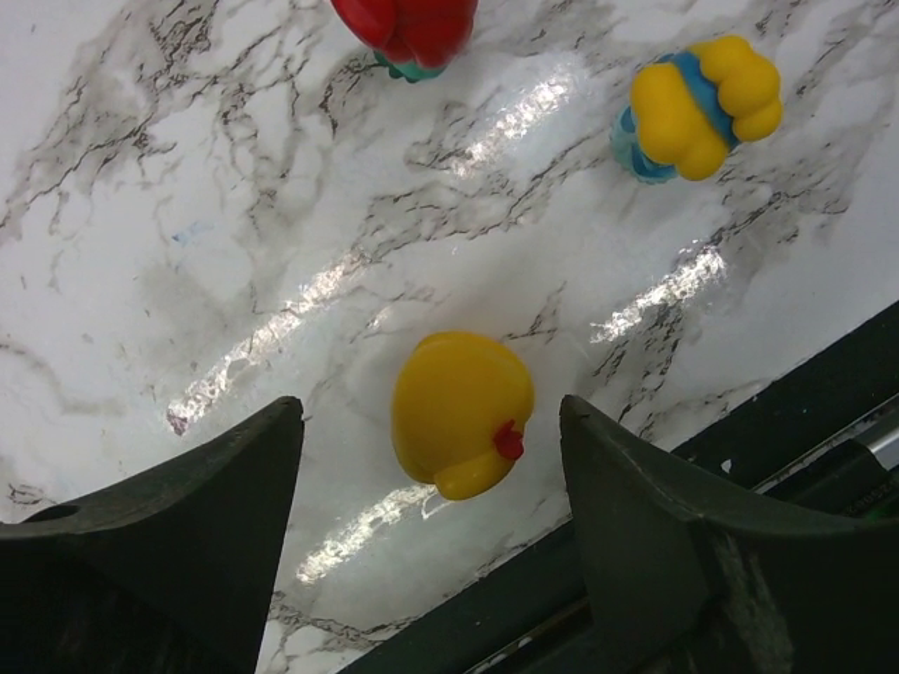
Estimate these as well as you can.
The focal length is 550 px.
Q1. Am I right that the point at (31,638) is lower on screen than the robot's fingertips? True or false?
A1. True

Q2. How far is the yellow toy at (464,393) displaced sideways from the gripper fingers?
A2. Right: 0.9 cm

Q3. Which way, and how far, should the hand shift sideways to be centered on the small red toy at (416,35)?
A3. Left: 0.2 cm

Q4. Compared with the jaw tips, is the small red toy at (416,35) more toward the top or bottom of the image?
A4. Top

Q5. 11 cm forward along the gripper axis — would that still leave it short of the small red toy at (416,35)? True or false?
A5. False

